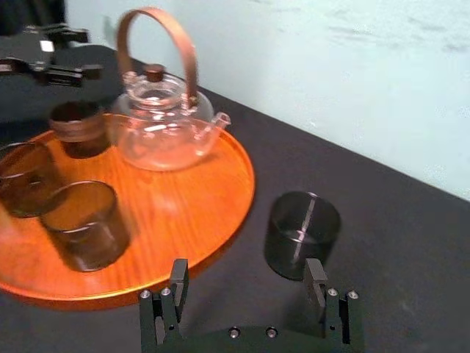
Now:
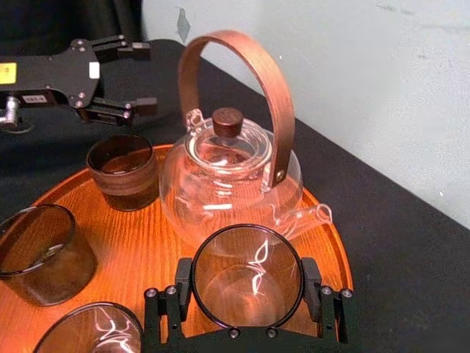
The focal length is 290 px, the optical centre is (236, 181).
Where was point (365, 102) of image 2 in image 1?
[255, 69]
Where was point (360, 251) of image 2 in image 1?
[260, 160]
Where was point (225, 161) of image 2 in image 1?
[156, 98]
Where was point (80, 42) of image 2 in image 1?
[30, 27]
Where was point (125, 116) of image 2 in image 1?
[77, 76]
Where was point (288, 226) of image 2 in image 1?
[205, 139]
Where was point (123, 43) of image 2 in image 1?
[66, 29]
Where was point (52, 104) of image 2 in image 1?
[15, 72]
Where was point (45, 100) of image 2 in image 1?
[8, 69]
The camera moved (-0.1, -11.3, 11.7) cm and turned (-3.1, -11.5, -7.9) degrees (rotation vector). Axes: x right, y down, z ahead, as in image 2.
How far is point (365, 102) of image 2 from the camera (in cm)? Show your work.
Match in image 1: (255, 69)
Lens distortion: small
Without the rotation = (255, 69) rotated by (3.1, 11.5, 7.9) degrees = (334, 54)
Disparity in y = 54 - 102 = -48 px
Pixels from centre = 54 - 181 = -127 px
Depth = (focal length * move down - pixels from centre * move ahead) / disparity = (290 * (-11.3) - (-127) * 11.7) / (-48) = (-3277 - (-1485.9)) / (-48) = -1791.1 / (-48) = 37.3 cm
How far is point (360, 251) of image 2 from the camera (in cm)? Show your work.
Match in image 1: (260, 160)
Lens distortion: small
Without the rotation = (260, 160) rotated by (3.1, 11.5, 7.9) degrees = (324, 151)
Disparity in y = 151 - 251 = -100 px
Pixels from centre = 151 - 181 = -30 px
Depth = (focal length * move down - pixels from centre * move ahead) / disparity = (290 * (-11.3) - (-30) * 11.7) / (-100) = (-3277 - (-351)) / (-100) = -2926 / (-100) = 29.3 cm
